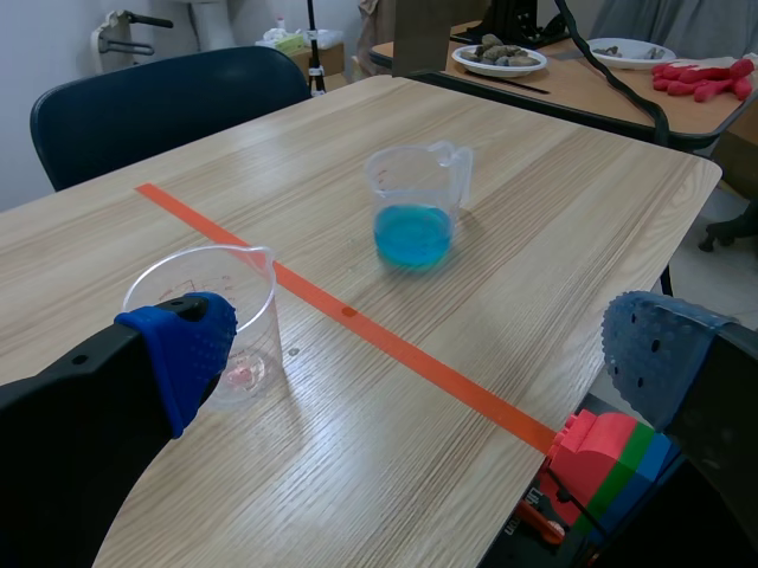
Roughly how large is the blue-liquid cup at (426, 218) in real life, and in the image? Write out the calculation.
Physical span ≈ 11.3 cm
Edge pixels: (417, 147), (432, 264)
Span in pixels = √((432 - 417)² + (264 - 147)²) = 118 px
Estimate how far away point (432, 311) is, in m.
0.397
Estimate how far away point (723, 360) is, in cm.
7.6
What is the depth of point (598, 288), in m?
0.420
